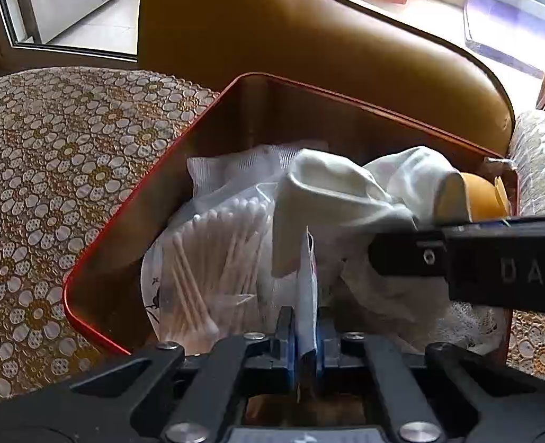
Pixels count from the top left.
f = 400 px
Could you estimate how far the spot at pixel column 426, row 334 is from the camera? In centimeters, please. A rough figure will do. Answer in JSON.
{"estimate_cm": 13}

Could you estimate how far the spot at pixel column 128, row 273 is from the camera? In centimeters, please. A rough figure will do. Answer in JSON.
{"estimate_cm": 19}

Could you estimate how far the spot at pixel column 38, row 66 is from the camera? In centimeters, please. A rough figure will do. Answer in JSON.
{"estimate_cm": 107}

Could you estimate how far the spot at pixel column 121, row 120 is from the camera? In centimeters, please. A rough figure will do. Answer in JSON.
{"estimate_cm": 29}

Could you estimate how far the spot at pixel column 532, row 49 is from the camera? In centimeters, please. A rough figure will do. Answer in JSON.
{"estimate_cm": 141}

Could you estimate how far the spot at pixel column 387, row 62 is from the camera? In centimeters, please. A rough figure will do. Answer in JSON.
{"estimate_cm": 46}

